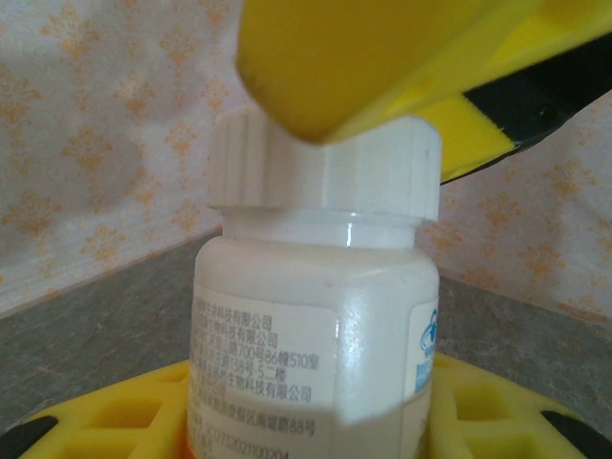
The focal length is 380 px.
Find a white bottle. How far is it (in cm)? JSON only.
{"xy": [316, 295], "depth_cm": 5.4}
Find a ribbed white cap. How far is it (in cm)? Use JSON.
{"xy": [383, 171], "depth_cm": 5.6}
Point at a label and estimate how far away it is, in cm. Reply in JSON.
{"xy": [262, 359], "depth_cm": 5.5}
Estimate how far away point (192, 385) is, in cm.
6.4
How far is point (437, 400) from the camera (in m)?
0.065
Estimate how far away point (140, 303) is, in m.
0.439
